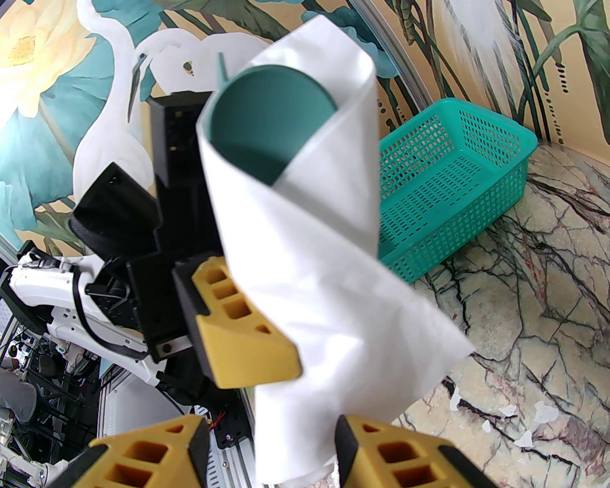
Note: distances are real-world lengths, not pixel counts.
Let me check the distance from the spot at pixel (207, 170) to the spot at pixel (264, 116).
2.6 centimeters

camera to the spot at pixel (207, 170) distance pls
9.9 centimeters

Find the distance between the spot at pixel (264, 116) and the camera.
8.9 centimeters

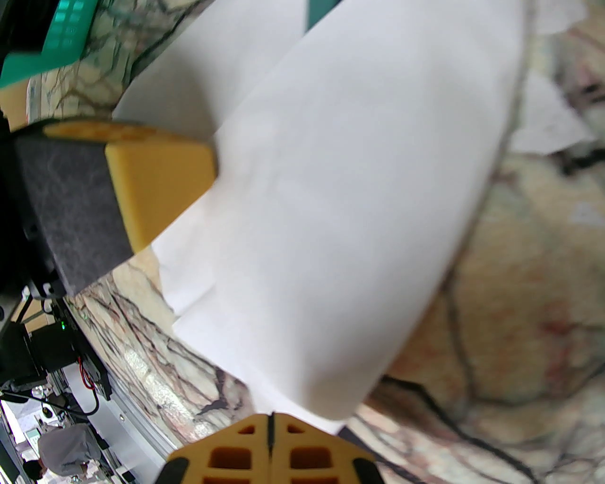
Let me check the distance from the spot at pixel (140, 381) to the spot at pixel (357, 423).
19.8 centimeters

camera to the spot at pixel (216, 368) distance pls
14.7 centimeters

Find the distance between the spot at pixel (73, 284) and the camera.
9.0 centimeters

